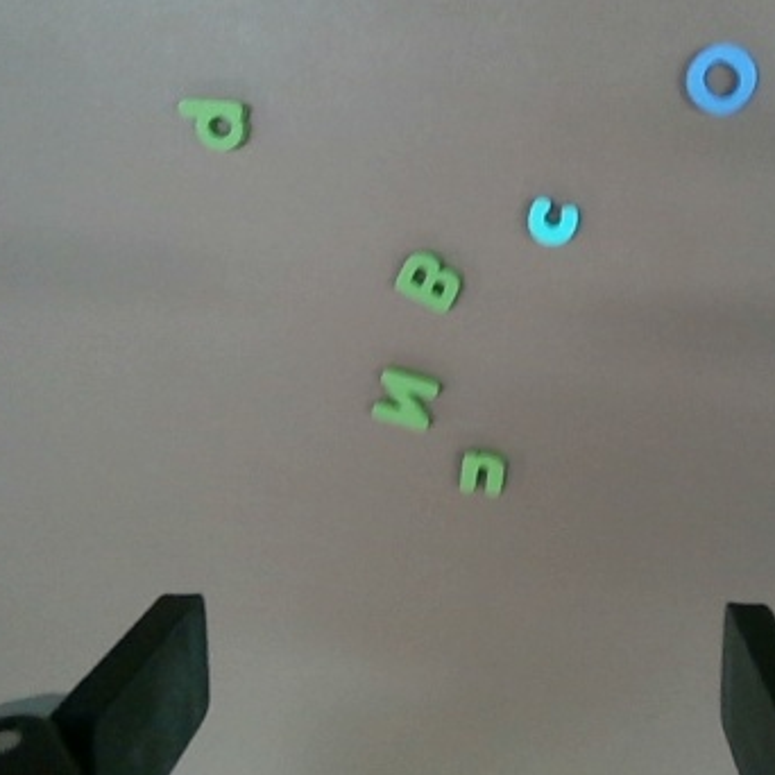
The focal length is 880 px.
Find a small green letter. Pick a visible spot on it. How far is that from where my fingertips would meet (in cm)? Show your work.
Where the fingertips would meet: pixel (466, 645), depth ≈ 16.4 cm
Small green letter: pixel (431, 282), depth ≈ 46.2 cm
Ahead = object depth - fingertip depth = 46.2 - 16.4 = 29.8 cm
Right of the fingertips ≈ -3.7 cm
Down from the fingertips ≈ -7.9 cm
Total distance = √(ahead² + right² + down²) = √(29.8² + (-3.7)² + (-7.9)²) = 31.1 cm
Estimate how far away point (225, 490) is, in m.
0.51
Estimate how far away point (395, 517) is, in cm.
51.1
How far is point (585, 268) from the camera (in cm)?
46.5
